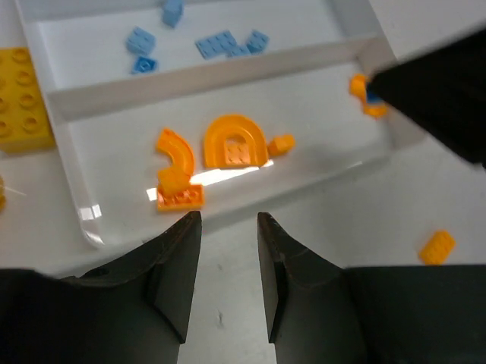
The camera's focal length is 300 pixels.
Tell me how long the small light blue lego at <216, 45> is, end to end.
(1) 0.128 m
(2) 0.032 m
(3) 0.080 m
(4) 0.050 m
(2)
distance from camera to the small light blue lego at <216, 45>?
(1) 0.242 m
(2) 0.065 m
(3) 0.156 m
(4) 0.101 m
(1)
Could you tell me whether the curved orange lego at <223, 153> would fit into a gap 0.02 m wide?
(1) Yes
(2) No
(2)
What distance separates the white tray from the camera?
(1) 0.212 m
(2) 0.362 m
(1)
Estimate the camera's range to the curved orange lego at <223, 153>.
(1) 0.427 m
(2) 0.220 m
(2)
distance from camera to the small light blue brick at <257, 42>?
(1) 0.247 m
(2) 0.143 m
(1)
